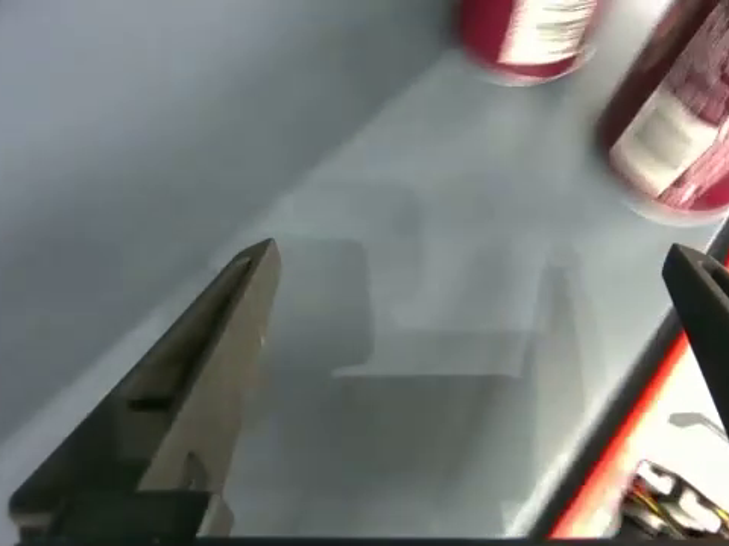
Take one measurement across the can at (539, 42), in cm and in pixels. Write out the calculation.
Actual span ~ 5.0 cm
Edges: (462, 42), (586, 42)
Apparent span = 586 - 462 = 124 px
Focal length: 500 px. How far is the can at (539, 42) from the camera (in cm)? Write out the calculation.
Distance from the camera = focal length * actual span / apparent span = 500 * 5.0 / 124 = 20.2 cm
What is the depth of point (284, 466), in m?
0.141
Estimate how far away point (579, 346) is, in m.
0.163
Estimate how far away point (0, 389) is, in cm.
14.2
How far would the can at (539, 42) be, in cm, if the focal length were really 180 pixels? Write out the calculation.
Distance from the camera = focal length * actual span / apparent span = 180 * 5.0 / 124 = 7.3 cm
